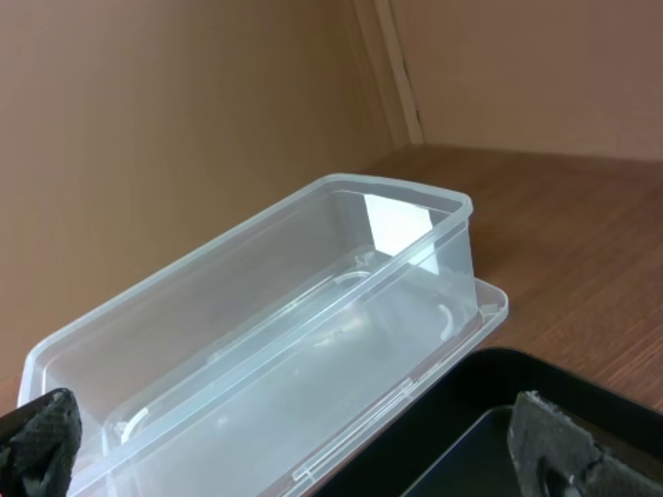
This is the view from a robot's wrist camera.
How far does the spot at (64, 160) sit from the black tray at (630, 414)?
0.575 m
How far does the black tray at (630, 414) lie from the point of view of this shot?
0.236 m
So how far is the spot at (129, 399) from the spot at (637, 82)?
0.591 m
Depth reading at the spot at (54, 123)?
0.495 m
